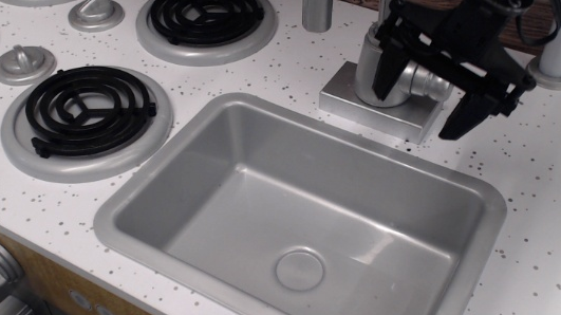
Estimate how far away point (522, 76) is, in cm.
39.6
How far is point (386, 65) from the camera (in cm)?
41.9
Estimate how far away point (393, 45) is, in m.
0.407
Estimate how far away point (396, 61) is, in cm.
41.4
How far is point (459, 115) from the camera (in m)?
0.423
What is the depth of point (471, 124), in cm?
42.0
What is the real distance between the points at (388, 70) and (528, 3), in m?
0.097
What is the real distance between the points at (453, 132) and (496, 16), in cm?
9.2
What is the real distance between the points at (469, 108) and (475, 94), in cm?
1.1
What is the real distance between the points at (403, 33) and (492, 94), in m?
0.068
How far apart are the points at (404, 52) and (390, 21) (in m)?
0.022
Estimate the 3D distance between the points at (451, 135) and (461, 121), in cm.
1.6
